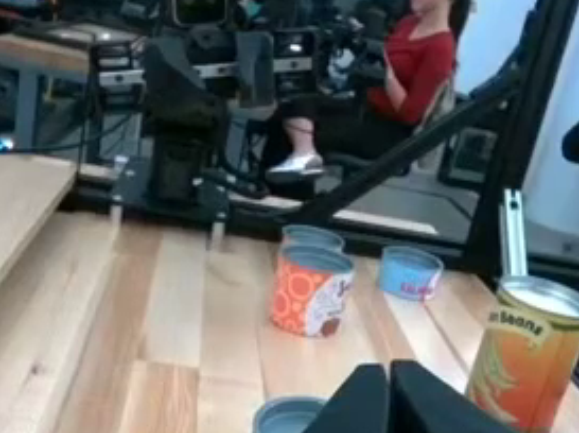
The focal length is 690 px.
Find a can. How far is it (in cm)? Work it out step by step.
Location: (539, 319)
Endpoints: (484, 339), (571, 372)
Apparent span = √((571 − 484)² + (372 − 339)²) = 93 px
Actual span ≈ 6.2 cm
Depth = focal length × actual span ÷ apparent span = 690 × 6.2 ÷ 93 = 46.0 cm
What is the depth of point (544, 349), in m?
0.452
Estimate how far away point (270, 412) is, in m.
0.346
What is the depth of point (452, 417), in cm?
8.3
